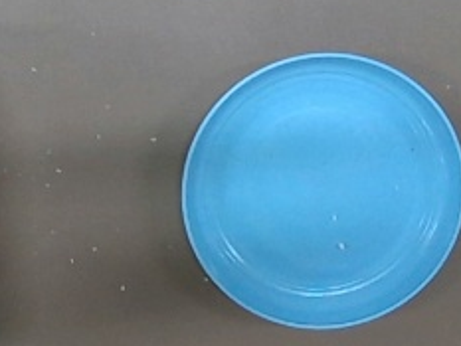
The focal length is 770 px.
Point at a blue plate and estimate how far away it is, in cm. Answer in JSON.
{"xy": [323, 188], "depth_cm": 55.1}
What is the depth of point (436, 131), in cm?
53.2
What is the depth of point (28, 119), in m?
0.548
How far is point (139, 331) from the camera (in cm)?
58.3
